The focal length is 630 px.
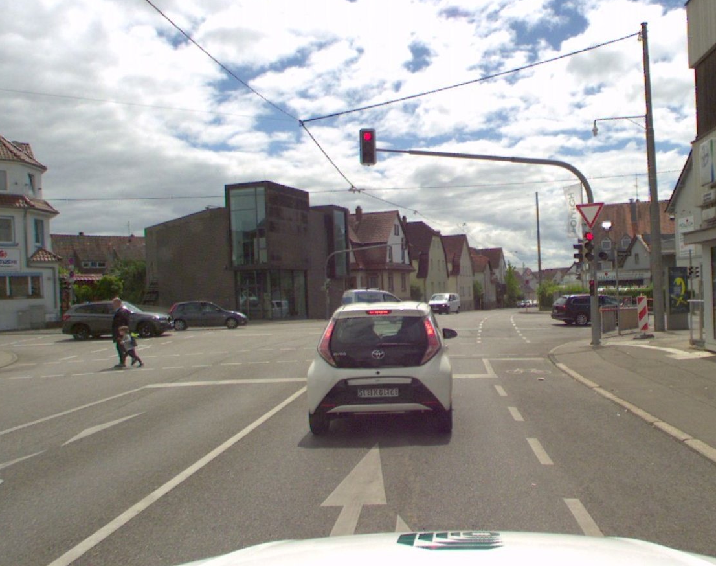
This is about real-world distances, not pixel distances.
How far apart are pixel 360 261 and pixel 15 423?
55.1 meters

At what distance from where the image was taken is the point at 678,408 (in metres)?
7.51

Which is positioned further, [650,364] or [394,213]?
[394,213]

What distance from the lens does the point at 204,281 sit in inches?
1913

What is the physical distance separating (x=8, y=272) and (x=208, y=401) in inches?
1398

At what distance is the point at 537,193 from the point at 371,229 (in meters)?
18.2

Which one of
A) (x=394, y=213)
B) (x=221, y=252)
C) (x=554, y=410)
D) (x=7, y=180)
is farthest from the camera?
(x=394, y=213)

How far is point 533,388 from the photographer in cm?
995

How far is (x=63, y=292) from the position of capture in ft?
139

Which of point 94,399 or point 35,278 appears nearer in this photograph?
point 94,399

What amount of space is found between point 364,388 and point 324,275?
46872mm

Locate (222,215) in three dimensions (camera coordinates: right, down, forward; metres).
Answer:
(-9.74, -5.01, 49.15)

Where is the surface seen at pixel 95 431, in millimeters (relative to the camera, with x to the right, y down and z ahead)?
(-3132, 1806, 8189)

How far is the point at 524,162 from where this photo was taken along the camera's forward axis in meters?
17.6

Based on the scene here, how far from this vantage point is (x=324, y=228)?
5394cm

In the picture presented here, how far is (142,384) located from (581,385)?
330 inches

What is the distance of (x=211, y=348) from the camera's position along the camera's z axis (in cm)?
2212

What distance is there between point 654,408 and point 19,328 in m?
40.4

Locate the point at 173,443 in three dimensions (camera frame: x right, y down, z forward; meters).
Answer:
(-1.94, 1.73, 7.13)

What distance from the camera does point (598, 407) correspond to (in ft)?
26.9

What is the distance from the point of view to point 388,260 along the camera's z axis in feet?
214

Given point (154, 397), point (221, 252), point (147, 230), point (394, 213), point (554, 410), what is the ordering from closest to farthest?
point (554, 410)
point (154, 397)
point (221, 252)
point (147, 230)
point (394, 213)
